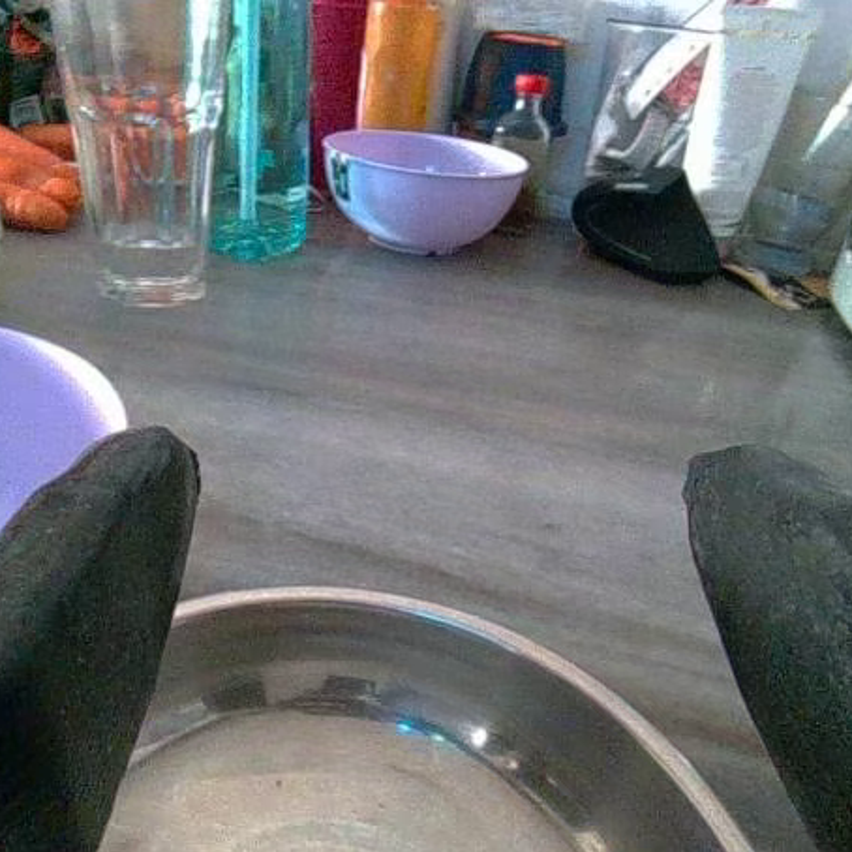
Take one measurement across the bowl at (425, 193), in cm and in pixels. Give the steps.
True size ≈ 12.1 cm
Opposite edges: (330, 184), (511, 202)
Size in pixels = √((511 - 330)² + (202 - 184)²) = 182 px
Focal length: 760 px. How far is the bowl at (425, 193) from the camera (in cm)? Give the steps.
Distance = focal length · true size / size in pixels = 760 · 12.1 / 182 = 50.5 cm
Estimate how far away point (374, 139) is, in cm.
55.7
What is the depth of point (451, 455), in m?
0.307
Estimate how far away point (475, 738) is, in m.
0.179
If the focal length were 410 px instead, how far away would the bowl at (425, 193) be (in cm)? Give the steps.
Distance = focal length · true size / size in pixels = 410 · 12.1 / 182 = 27.3 cm
